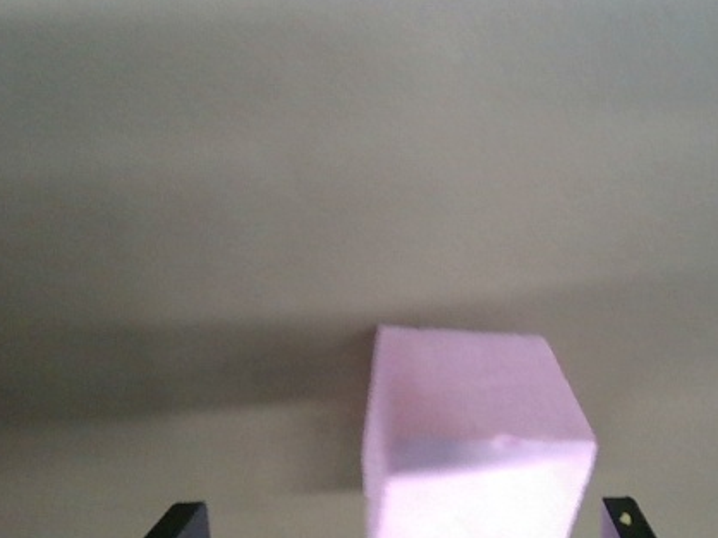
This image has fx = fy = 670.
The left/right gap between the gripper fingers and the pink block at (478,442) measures 1.9 cm to the right.
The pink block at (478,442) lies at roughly 18.7 cm from the camera.
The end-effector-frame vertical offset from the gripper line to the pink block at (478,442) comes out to 0.7 cm up.
